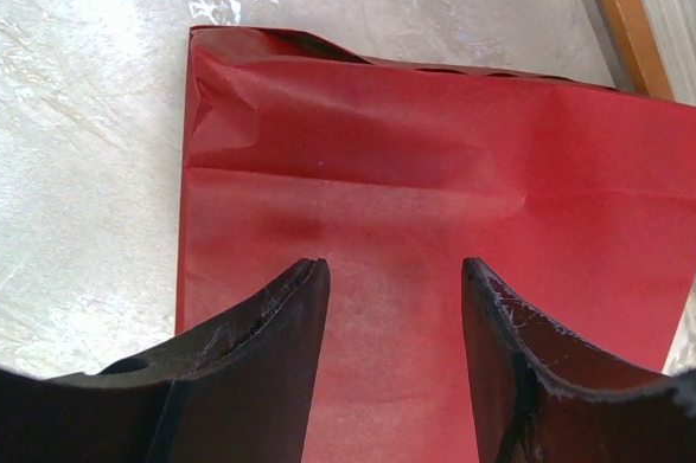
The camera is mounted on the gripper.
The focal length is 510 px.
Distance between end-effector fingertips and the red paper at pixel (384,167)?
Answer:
2in.
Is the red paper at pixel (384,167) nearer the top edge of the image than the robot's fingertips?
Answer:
Yes.
